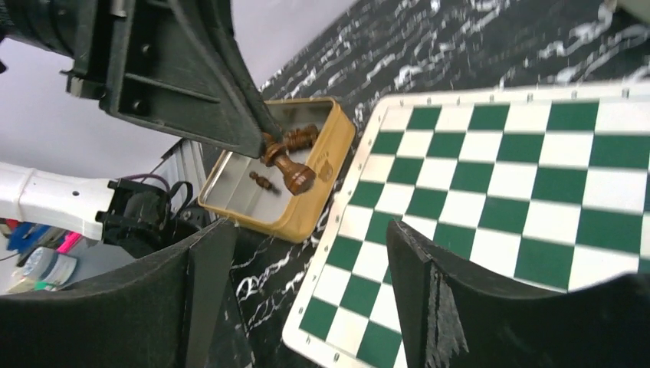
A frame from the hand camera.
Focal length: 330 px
Q: please estimate depth for the board at column 508, row 169
(Unit: cm) Return JSON.
A: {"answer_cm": 31.9}
Q: how far is the board at column 508, row 169 off the gripper centerline, left or right? (Unit: cm) Return JSON. Positive means left.
A: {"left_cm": -18.6}
